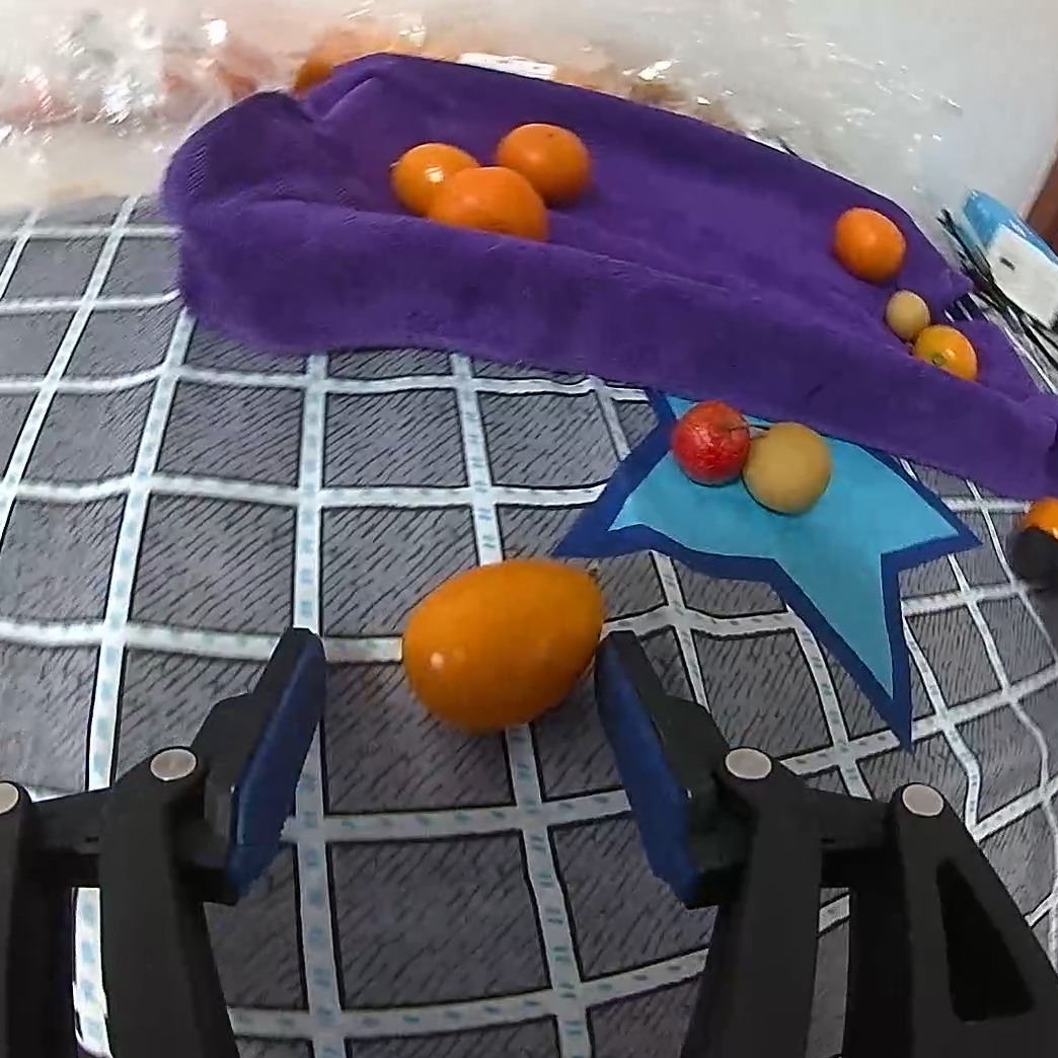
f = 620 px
For the oval orange at [502, 644], the width is four centimetres.
Between the red apple at [711, 443] and the oval orange at [502, 644], the distance is nine centimetres.
The image puts the tan fruit at [787, 466] at a depth of fifteen centimetres.
When the red apple at [711, 443] and the oval orange at [502, 644] are compared by distance to the camera, the closer is the oval orange.
